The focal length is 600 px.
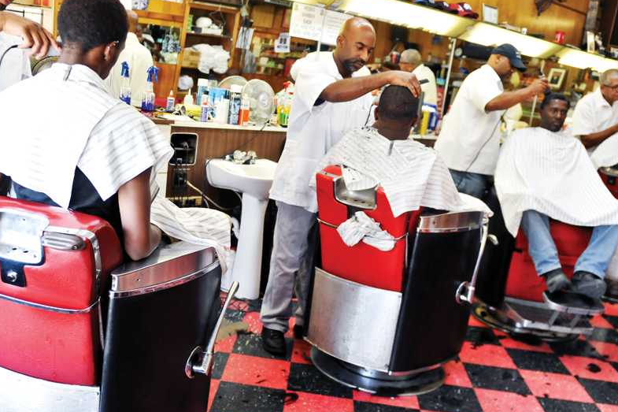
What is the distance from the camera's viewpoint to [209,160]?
3.52m

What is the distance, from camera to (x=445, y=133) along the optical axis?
153 inches

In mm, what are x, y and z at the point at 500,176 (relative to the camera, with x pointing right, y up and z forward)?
(1078, 166, 3487)

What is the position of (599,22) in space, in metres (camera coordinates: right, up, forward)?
(4.00, 2.53, 8.68)

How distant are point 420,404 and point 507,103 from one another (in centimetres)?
186

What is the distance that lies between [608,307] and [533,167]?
4.55 feet

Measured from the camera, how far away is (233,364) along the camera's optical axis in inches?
100

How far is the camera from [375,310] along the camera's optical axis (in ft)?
7.80

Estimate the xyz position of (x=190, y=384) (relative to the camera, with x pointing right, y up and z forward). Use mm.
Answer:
(-339, -511, 1697)

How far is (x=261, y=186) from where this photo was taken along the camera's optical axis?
309cm

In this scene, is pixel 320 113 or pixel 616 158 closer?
pixel 320 113

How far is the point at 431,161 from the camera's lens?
2.34m

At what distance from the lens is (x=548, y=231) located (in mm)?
3273

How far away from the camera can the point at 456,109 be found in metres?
3.86

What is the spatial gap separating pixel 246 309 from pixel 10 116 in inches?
79.7

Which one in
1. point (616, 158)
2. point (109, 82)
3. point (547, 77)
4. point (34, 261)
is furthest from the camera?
point (547, 77)

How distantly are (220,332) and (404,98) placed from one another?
1.37 meters

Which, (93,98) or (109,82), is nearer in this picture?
(93,98)

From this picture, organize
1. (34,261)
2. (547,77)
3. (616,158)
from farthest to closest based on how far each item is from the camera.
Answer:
(547,77), (616,158), (34,261)

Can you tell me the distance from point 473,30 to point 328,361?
4.55 meters

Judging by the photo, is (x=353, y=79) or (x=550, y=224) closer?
(x=353, y=79)

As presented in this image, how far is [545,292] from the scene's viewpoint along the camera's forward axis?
3.19 meters

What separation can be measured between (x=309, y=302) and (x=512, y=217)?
1.29 metres
